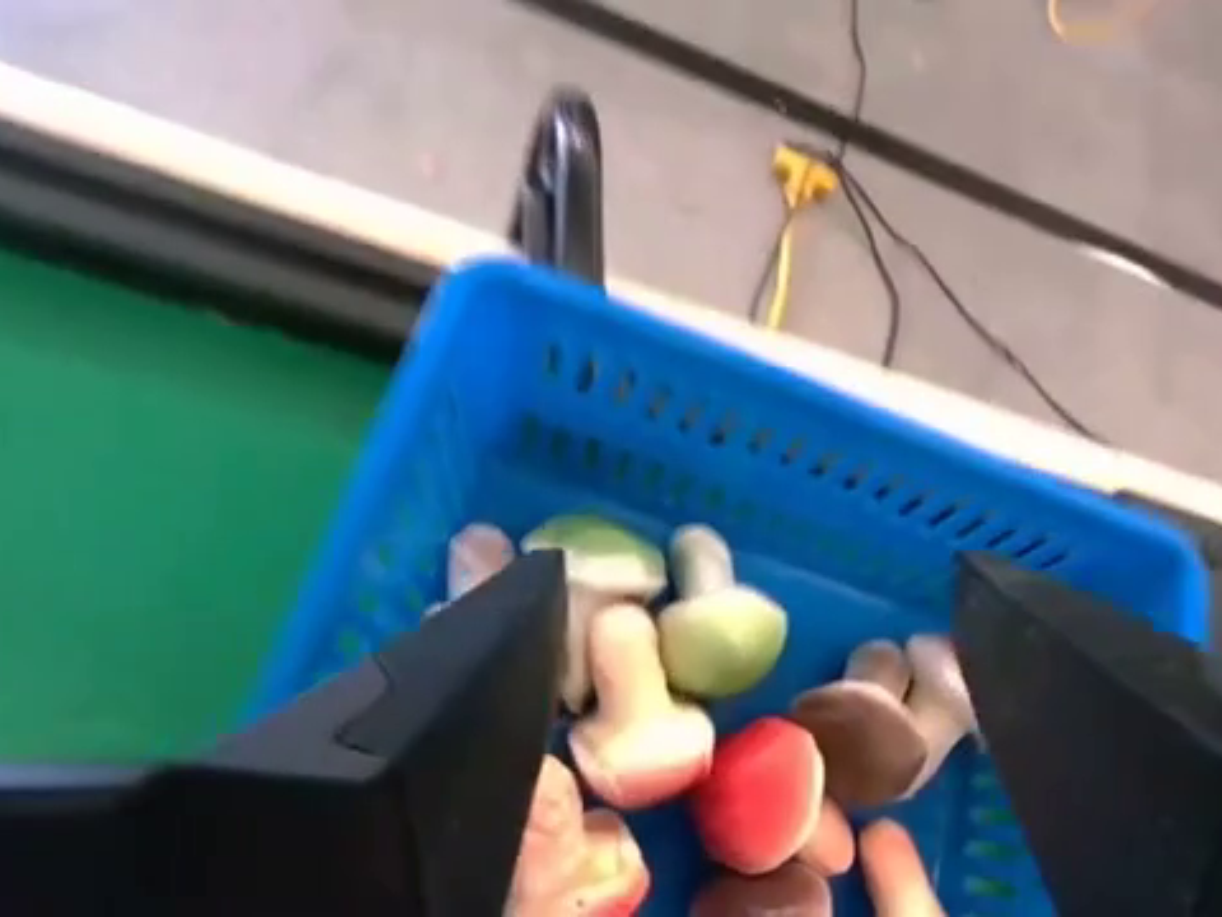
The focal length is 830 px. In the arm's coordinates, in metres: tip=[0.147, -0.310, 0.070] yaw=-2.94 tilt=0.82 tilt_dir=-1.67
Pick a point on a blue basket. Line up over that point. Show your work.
Blue basket: at (731, 485)
Where the gripper would land: (668, 667)
Offset right in the image ≈ 0.013 m
Offset up in the image ≈ 0.037 m
Image right, in the arm's axes = (cos(yaw), sin(yaw)) = (cos(-2.94), sin(-2.94)) = (-0.980, -0.200)
Image up, in the arm's axes = (-sin(yaw), cos(yaw)) = (0.200, -0.980)
Move = offset right × image right + offset up × image up = 0.013 × (-0.980, -0.200) + 0.037 × (0.200, -0.980) = (-0.005, -0.039) m
Goal = tip + move = (0.147, -0.310) + (-0.005, -0.039) = (0.142, -0.349) m
Length of the move = √((-0.005)² + (-0.039)²) = 0.039 m
Already lined up (within 0.02 m)? 0.039 ≥ 0.02, so no
